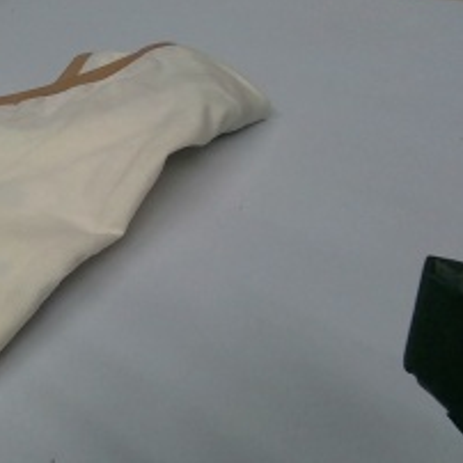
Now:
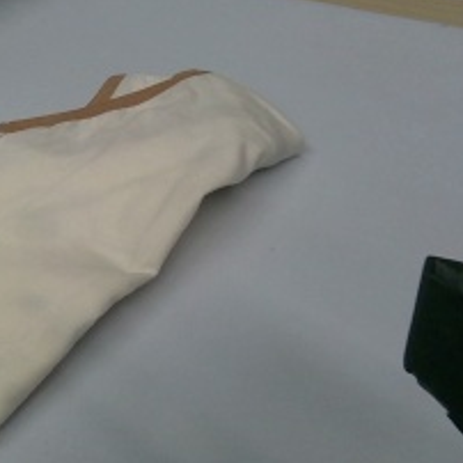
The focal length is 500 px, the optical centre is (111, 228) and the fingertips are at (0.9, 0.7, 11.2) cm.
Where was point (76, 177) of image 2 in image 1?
[42, 149]
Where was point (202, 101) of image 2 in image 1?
[167, 71]
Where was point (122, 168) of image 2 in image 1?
[88, 137]
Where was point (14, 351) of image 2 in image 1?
out of view
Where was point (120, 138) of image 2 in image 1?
[86, 110]
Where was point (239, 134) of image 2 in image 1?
[203, 96]
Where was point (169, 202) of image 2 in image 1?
[134, 165]
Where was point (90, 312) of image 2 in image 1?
[56, 274]
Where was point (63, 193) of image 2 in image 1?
[29, 165]
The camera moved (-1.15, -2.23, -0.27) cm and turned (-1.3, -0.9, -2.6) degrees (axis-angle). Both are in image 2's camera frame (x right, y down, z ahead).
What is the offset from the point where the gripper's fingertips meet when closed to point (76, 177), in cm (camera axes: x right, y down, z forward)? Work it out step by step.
Match in image 1: (42, 149)
Lens distortion: small
Corrected for the turn = (42, 149) rotated by (1.3, 0.9, 2.6) degrees = (54, 135)
Parallax in y = 135 − 177 = -42 px
Pixels from centre = 135 − 228 = -93 px
Depth = (focal length × move down − pixels from centre × move ahead) ÷ parallax = (500 × (-2.23) − (-93) × (-0.27)) ÷ (-42) = (-1115 − 25.11) ÷ (-42) = -1140.11 ÷ (-42) = 27.1 cm
Right of the camera = (x − centre x) × depth ÷ focal length = (76 − 111) × 27.1 ÷ 500 = -1.9 cm
Down from the camera = (y − centre y) × depth ÷ focal length = (177 − 228) × 27.1 ÷ 500 = -2.8 cm
Offset = (right, down, depth) − fingertips = (-1.9, -2.8, 27.1) − (0.9, 0.7, 11.2) = (-2.8, -3.5, 15.9) cm
Between the fingers? no
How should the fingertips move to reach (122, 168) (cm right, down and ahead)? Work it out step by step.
Match in image 1: (88, 137)
Lens distortion: small
Corrected for the turn = (88, 137) rotated by (1.3, 0.9, 2.6) degrees = (100, 125)
Parallax in y = 125 − 168 = -43 px
Pixels from centre = 125 − 228 = -103 px
Depth = (focal length × move down − pixels from centre × move ahead) ÷ parallax = (500 × (-2.23) − (-103) × (-0.27)) ÷ (-43) = (-1115 − 27.81) ÷ (-43) = -1142.81 ÷ (-43) = 26.6 cm
Right of the camera = (x − centre x) × depth ÷ focal length = (122 − 111) × 26.6 ÷ 500 = 0.6 cm
Down from the camera = (y − centre y) × depth ÷ focal length = (168 − 228) × 26.6 ÷ 500 = -3.2 cm
Offset = (right, down, depth) − fingertips = (0.6, -3.2, 26.6) − (0.9, 0.7, 11.2) = (-0.3, -3.9, 15.4) cm
Between the fingers? no
